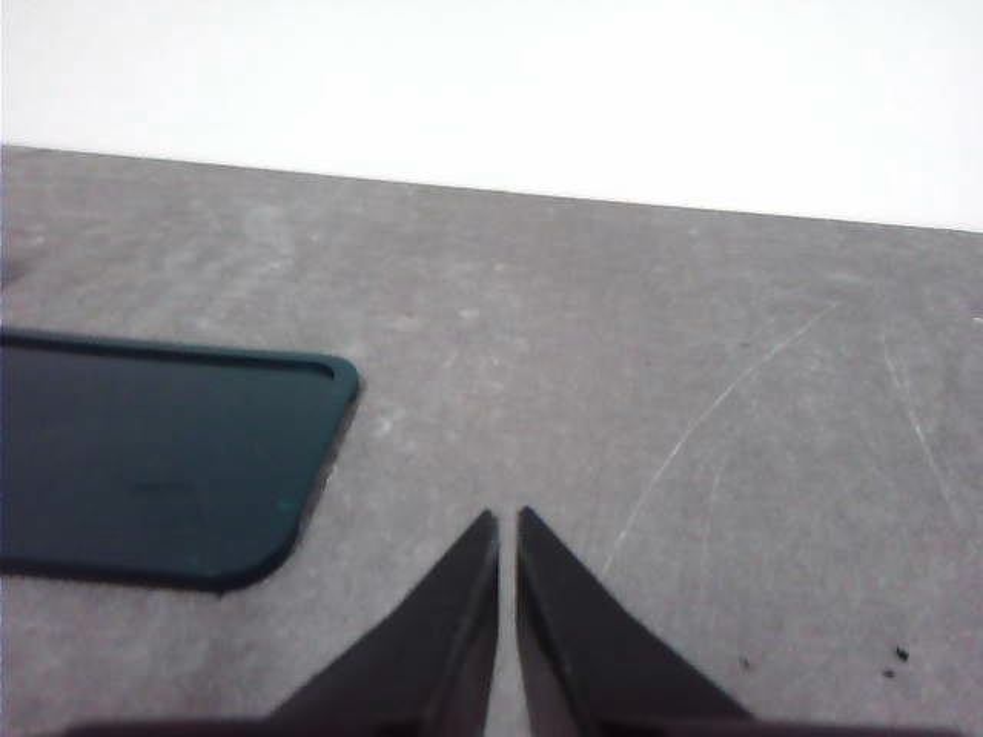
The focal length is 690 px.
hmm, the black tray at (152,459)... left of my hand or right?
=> left
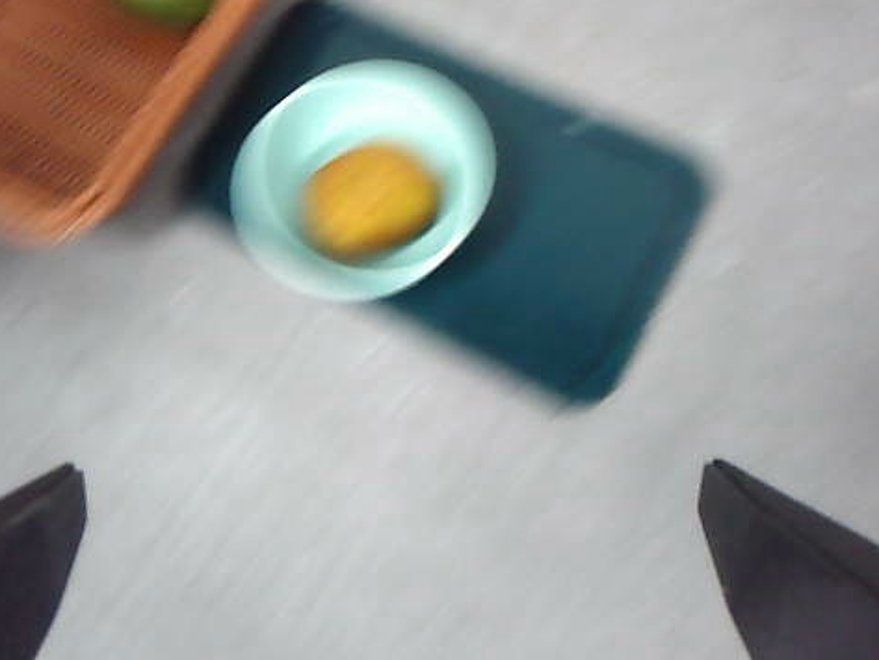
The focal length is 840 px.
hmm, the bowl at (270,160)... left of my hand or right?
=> left
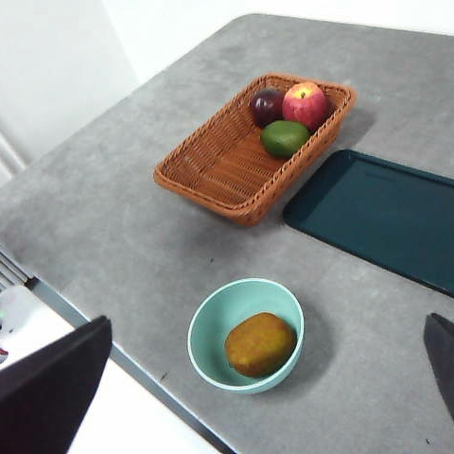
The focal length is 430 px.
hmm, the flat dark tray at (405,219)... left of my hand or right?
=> right
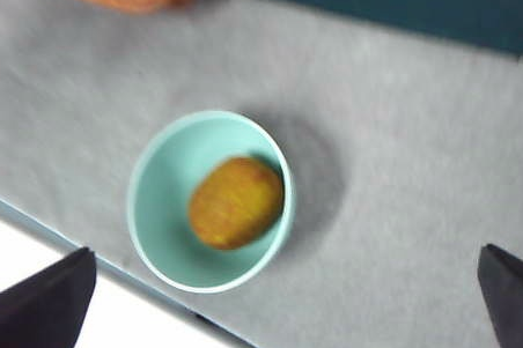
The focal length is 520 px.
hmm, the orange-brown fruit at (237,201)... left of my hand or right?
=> left
